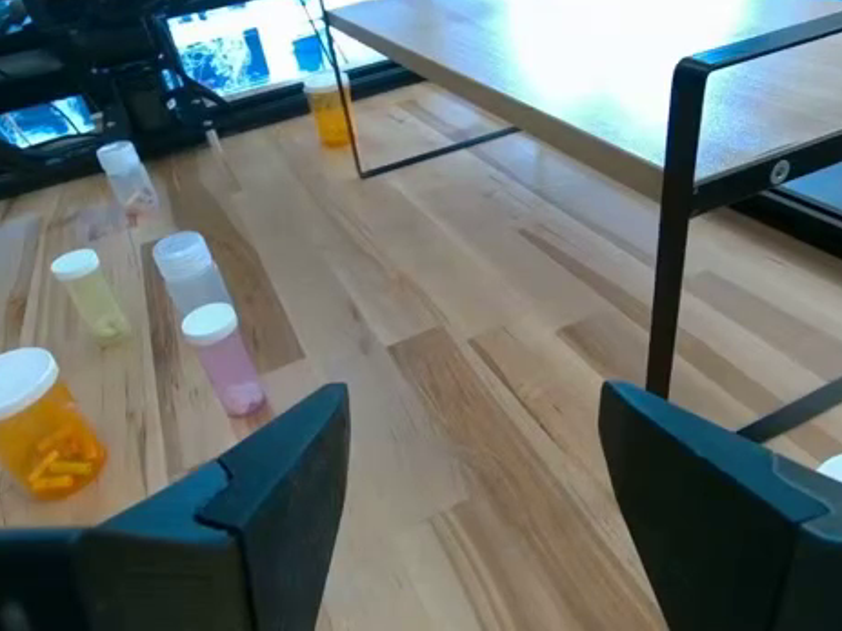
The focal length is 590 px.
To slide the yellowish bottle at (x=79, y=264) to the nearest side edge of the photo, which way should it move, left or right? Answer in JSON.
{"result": "left"}
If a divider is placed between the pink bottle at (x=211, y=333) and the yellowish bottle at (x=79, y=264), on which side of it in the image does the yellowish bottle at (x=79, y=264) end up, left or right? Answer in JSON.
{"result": "left"}
